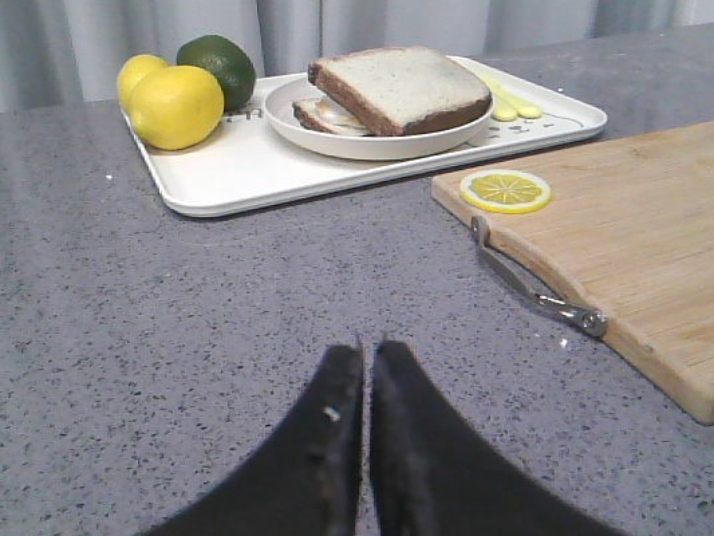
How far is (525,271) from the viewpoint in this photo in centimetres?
36.9

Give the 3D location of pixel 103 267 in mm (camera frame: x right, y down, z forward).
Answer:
(-146, -1, 384)

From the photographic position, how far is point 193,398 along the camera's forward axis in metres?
0.289

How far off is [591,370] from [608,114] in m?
0.380

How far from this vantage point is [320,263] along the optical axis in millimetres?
378

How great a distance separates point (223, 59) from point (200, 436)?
404mm

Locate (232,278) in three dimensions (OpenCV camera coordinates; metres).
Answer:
(-0.070, 0.005, 0.368)

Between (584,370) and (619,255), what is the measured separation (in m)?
0.098

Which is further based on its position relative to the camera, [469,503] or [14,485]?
[14,485]

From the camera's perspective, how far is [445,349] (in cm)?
31.2

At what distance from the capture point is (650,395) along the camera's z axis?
0.289 meters

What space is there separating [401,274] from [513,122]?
0.282m

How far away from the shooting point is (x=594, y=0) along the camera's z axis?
85.3cm

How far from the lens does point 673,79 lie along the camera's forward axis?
0.686m

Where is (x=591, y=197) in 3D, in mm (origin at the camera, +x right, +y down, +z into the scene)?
(154, -46, 429)

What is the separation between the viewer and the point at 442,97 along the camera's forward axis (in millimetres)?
529

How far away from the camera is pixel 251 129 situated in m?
0.582

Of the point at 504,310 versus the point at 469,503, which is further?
the point at 504,310

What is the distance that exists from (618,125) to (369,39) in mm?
325

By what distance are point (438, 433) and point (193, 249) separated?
1.090 feet

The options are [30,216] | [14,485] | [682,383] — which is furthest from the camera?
[30,216]

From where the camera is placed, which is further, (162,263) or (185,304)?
(162,263)

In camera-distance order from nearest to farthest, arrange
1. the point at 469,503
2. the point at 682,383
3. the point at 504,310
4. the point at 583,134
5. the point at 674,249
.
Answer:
the point at 469,503
the point at 682,383
the point at 504,310
the point at 674,249
the point at 583,134
